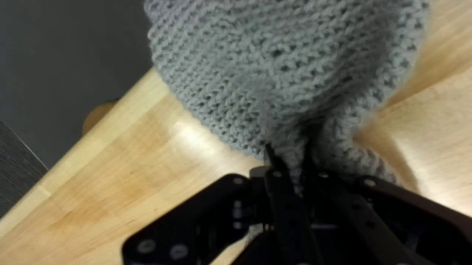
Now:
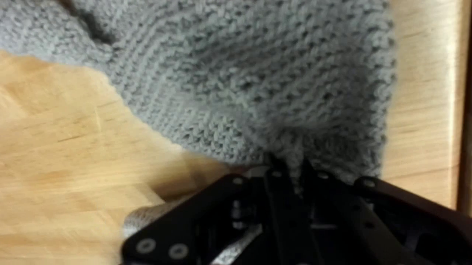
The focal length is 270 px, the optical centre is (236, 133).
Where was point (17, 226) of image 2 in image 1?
out of view
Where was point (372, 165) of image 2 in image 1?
moved
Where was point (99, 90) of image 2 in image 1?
hidden
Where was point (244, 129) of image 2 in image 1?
moved
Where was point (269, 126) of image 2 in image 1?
moved
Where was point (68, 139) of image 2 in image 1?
hidden
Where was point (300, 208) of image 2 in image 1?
on the gripper
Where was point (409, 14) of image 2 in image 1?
out of view
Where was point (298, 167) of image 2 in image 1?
on the gripper
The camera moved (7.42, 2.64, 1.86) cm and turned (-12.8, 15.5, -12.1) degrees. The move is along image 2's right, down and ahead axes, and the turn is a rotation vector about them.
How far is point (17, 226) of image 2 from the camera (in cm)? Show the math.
Same point in image 1: out of view, so can't triangulate
Depth ≈ 31.3 cm
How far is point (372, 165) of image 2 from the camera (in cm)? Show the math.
Same point in image 1: it moved, so can't triangulate
Depth ≈ 13.7 cm
